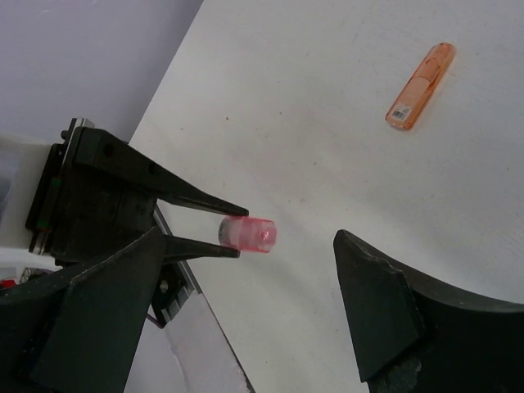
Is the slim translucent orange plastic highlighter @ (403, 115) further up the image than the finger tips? Yes.
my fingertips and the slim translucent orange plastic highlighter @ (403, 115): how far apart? Estimated at 229 millimetres.
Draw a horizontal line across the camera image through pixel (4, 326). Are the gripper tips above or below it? In the camera image, the gripper tips are above pixel (4, 326).
